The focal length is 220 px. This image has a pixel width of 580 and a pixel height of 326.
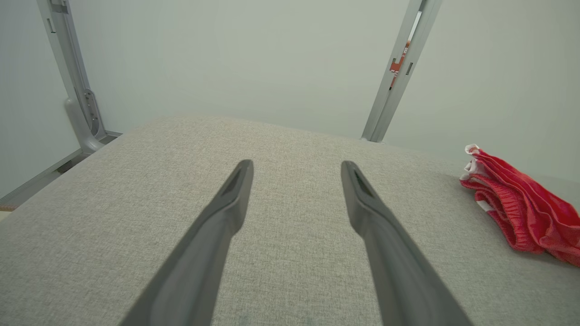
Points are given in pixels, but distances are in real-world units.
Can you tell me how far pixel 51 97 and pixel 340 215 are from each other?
84.0 centimetres

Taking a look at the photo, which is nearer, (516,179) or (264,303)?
(264,303)

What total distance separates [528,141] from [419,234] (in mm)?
820

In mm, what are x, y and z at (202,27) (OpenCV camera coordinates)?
(-249, -366, 625)

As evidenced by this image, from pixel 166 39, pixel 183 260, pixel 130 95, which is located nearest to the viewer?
pixel 183 260

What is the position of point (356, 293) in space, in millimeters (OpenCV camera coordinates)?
(57, 117, 184)

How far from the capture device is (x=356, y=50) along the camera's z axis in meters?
0.620

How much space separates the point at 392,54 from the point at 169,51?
66.0 cm

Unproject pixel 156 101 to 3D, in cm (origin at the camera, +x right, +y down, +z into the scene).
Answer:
(-46.1, -18.5, 75.7)

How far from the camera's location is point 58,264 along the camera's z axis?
0.554 feet

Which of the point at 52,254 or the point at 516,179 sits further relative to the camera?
the point at 516,179

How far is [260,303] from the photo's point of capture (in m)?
0.169

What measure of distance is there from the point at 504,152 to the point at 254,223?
93.4 centimetres

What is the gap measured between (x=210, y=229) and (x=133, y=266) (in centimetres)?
16.4

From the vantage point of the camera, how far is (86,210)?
0.216 metres

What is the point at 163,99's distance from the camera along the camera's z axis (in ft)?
2.463

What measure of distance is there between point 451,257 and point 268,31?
0.642m

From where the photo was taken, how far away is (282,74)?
67.3cm

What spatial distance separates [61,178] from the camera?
0.264 metres

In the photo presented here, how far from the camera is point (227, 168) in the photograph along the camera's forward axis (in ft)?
0.964

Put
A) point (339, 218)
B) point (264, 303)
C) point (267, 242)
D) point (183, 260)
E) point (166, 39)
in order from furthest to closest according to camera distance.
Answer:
point (166, 39), point (339, 218), point (267, 242), point (264, 303), point (183, 260)

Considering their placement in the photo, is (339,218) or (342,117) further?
(342,117)

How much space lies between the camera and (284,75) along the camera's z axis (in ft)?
2.214
